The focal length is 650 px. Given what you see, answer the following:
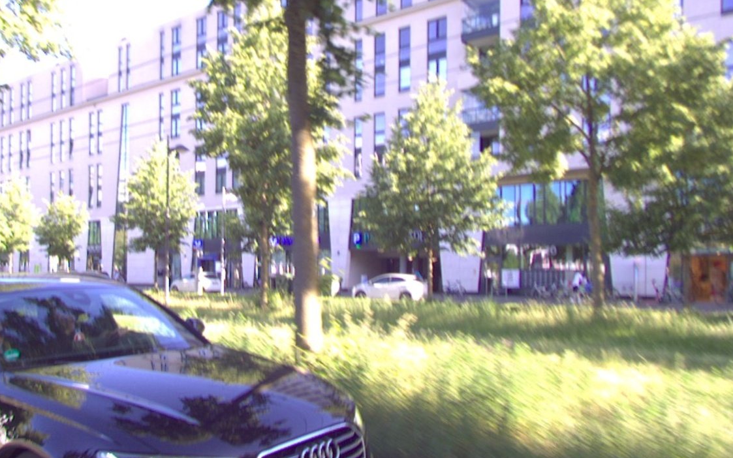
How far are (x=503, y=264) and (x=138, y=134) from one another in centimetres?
3910

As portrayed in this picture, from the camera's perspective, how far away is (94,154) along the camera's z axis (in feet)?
221

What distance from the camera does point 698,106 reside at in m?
14.4

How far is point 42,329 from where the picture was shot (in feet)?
15.2

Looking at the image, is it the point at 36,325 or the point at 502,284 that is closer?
the point at 36,325

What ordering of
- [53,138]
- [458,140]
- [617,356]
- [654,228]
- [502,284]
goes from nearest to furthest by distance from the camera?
[617,356] → [654,228] → [458,140] → [502,284] → [53,138]

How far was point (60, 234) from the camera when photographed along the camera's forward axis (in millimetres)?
46453

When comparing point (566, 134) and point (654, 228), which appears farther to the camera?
point (654, 228)

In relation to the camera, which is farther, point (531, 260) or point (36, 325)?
point (531, 260)

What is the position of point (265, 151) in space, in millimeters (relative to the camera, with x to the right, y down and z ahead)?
(-3004, -2227, 19057)

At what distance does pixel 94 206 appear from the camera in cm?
6680

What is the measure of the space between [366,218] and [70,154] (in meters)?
53.2

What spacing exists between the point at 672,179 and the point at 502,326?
11.1 meters

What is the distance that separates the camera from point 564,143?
51.2 feet

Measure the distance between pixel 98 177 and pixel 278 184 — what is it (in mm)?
54305

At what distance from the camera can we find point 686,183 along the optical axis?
2422 centimetres

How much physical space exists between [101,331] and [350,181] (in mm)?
17771

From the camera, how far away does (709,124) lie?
15123 millimetres

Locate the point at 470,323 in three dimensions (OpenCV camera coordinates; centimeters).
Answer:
(243, 221, 1622)

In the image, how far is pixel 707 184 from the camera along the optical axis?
23.8 metres

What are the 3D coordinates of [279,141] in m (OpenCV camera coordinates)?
(-2.55, -2.47, 18.79)

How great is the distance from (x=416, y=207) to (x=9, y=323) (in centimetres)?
2610

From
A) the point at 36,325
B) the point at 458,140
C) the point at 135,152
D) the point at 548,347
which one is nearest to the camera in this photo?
the point at 36,325
